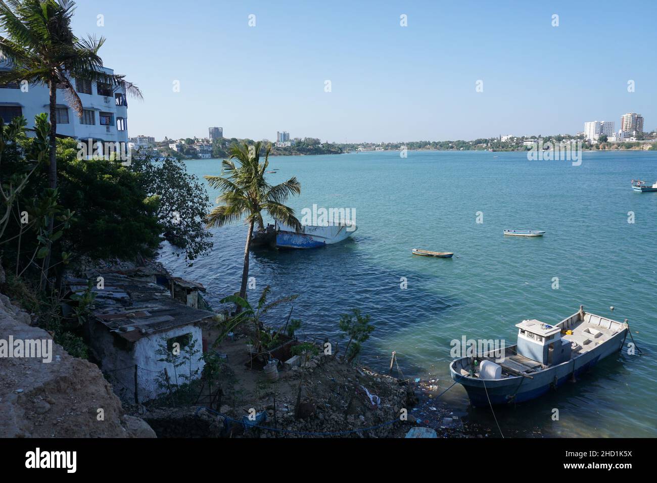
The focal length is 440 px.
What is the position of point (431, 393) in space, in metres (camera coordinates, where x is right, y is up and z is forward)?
(4.73, -6.98, 20.19)

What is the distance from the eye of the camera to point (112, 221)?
19.4 metres

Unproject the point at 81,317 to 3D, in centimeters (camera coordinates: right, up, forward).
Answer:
(-843, -257, 1496)

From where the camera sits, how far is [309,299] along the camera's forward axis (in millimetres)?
32469

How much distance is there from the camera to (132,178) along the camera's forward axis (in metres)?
21.1

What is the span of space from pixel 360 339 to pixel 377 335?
5.31m

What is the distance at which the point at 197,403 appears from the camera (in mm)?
15133

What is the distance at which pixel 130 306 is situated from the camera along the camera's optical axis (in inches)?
700

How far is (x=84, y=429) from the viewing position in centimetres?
800

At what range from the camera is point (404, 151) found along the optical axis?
6912 centimetres

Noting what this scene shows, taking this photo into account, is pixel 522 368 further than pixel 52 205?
Yes

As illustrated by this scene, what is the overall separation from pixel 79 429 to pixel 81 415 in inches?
16.4

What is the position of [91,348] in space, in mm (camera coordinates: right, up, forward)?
(-8673, -3907, 16047)

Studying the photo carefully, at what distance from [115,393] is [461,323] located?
791 inches

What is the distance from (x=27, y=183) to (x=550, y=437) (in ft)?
75.0

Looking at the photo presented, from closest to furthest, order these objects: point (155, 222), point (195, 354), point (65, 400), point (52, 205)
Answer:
point (65, 400), point (52, 205), point (195, 354), point (155, 222)

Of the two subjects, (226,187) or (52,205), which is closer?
(52,205)

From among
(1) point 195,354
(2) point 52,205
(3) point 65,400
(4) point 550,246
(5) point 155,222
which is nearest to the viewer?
(3) point 65,400

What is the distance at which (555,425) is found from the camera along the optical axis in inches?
715

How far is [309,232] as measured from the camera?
166 ft

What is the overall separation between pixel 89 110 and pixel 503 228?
48.5 meters

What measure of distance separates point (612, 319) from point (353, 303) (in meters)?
16.5

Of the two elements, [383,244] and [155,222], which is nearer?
[155,222]
